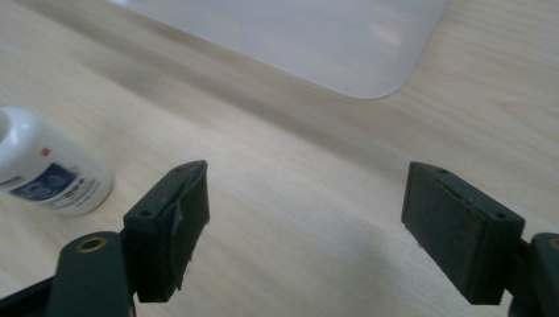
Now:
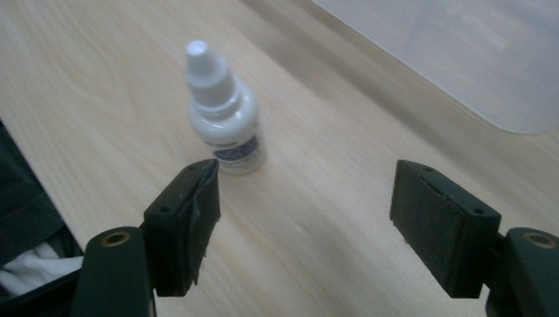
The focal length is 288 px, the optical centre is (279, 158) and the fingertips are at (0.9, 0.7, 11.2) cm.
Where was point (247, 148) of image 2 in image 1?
[49, 181]
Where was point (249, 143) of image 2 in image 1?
[49, 173]
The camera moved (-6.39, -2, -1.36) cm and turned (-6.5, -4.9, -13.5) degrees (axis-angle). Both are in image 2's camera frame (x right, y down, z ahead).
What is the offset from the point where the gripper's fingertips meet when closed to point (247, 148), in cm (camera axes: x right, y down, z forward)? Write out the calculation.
Same point in image 1: (49, 181)
Lens distortion: small
With the camera's turn undone = (49, 181) rotated by (6.5, 4.9, 13.5) degrees = (90, 100)
Disparity in x = 90 − 247 = -157 px
Pixels from centre = 90 − 279 = -189 px
Depth = (focal length × move right − pixels from centre × move ahead) ÷ disparity = (288 × (-6.39) − (-189) × (-1.36)) ÷ (-157) = (-1840.32 − 257.04) ÷ (-157) = -2097.36 ÷ (-157) = 13.4 cm
Right of the camera = (x − centre x) × depth ÷ focal length = (247 − 279) × 13.4 ÷ 288 = -1.5 cm
Down from the camera = (y − centre y) × depth ÷ focal length = (148 − 158) × 13.4 ÷ 288 = -0.5 cm
Offset = (right, down, depth) − fingertips = (-1.5, -0.5, 13.4) − (0.9, 0.7, 11.2) = (-2.4, -1.2, 2.2) cm
Between the fingers? no
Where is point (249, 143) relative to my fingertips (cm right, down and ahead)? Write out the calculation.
Same point in image 1: (49, 173)
Lens distortion: small
With the camera's turn undone = (49, 173) rotated by (6.5, 4.9, 13.5) degrees = (91, 92)
Disparity in x = 91 − 249 = -158 px
Pixels from centre = 91 − 279 = -188 px
Depth = (focal length × move right − pixels from centre × move ahead) ÷ disparity = (288 × (-6.39) − (-188) × (-1.36)) ÷ (-158) = (-1840.32 − 255.68) ÷ (-158) = -2096 ÷ (-158) = 13.3 cm
Right of the camera = (x − centre x) × depth ÷ focal length = (249 − 279) × 13.3 ÷ 288 = -1.4 cm
Down from the camera = (y − centre y) × depth ÷ focal length = (143 − 158) × 13.3 ÷ 288 = -0.7 cm
Offset = (right, down, depth) − fingertips = (-1.4, -0.7, 13.3) − (0.9, 0.7, 11.2) = (-2.3, -1.4, 2.1) cm
Between the fingers? no
